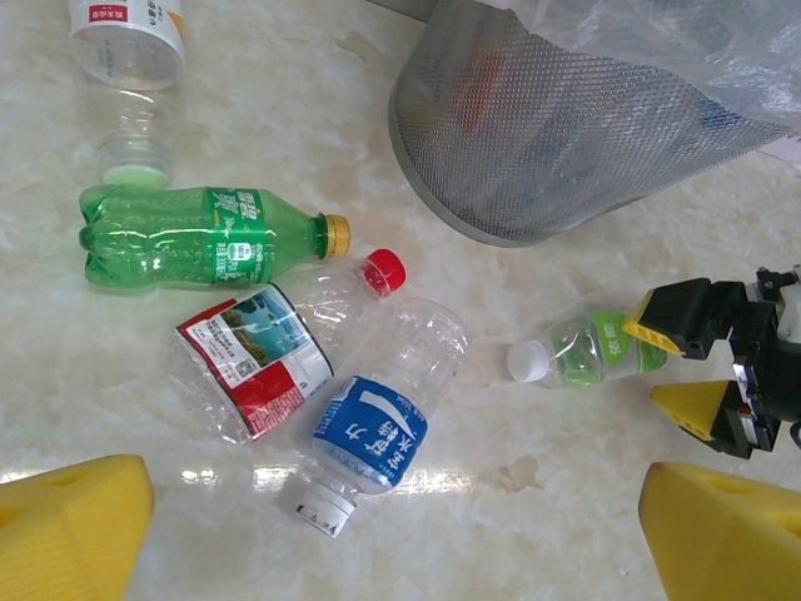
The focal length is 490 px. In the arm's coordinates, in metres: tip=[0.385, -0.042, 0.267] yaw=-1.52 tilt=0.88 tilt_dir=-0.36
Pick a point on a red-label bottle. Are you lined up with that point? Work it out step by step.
Red-label bottle: at (257, 357)
Spot straight below the gripper: (222, 474)
Offset right in the picture: about 0.010 m
Offset up in the picture: about 0.070 m
Picture right, in the arm's axes = (cos(yaw), sin(yaw)) = (cos(-1.52), sin(-1.52)) = (0.051, -0.999)
Picture up, in the arm's axes = (-sin(yaw), cos(yaw)) = (0.999, 0.051)
Move = offset right * picture right + offset up * picture up = 0.010 * (0.051, -0.999) + 0.070 * (0.999, 0.051) = (0.070, -0.006) m
New position = tip + move = (0.385, -0.042) + (0.070, -0.006) = (0.455, -0.048) m
Length of the move = sqrt(0.070^2 + (-0.006)^2) = 0.070 m
Lined up (within 0.02 m)? 0.070 >= 0.02, so no
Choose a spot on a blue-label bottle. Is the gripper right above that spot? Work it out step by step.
Blue-label bottle: at (369, 432)
Spot straight below the gripper: (222, 474)
Offset right in the picture: about 0.074 m
Offset up in the picture: about 0.025 m
Picture right, in the arm's axes = (cos(yaw), sin(yaw)) = (cos(-1.52), sin(-1.52)) = (0.051, -0.999)
Picture up, in the arm's axes = (-sin(yaw), cos(yaw)) = (0.999, 0.051)
Move = offset right * picture right + offset up * picture up = 0.074 * (0.051, -0.999) + 0.025 * (0.999, 0.051) = (0.029, -0.073) m
New position = tip + move = (0.385, -0.042) + (0.029, -0.073) = (0.414, -0.115) m
Length of the move = sqrt(0.029^2 + (-0.073)^2) = 0.079 m
Lined up (within 0.02 m)? 0.079 >= 0.02, so no
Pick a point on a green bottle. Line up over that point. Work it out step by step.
Green bottle: at (200, 238)
Spot straight below the gripper: (222, 474)
Offset right in the picture: about -0.034 m
Offset up in the picture: about 0.129 m
Picture right, in the arm's axes = (cos(yaw), sin(yaw)) = (cos(-1.52), sin(-1.52)) = (0.051, -0.999)
Picture up, in the arm's axes = (-sin(yaw), cos(yaw)) = (0.999, 0.051)
Move = offset right * picture right + offset up * picture up = -0.034 * (0.051, -0.999) + 0.129 * (0.999, 0.051) = (0.127, 0.041) m
New position = tip + move = (0.385, -0.042) + (0.127, 0.041) = (0.512, -0.001) m
Length of the move = sqrt(0.127^2 + 0.041^2) = 0.133 m
Lined up already (within 0.02 m)? 0.133 >= 0.02, so no
